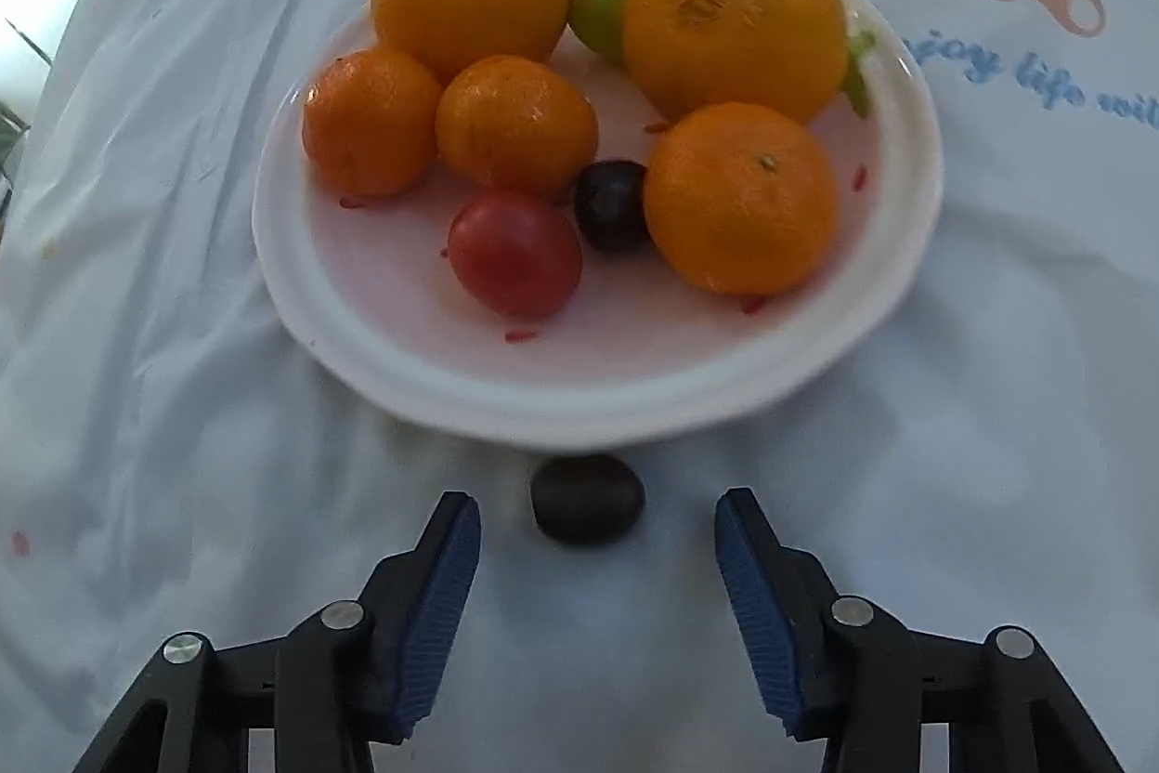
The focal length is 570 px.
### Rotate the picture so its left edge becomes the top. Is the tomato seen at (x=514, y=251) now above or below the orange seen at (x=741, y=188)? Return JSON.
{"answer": "above"}

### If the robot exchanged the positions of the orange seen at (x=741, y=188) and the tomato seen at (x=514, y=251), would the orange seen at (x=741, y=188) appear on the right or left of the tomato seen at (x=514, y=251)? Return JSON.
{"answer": "left"}

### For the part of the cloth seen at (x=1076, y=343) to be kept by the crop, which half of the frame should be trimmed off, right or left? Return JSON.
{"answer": "left"}

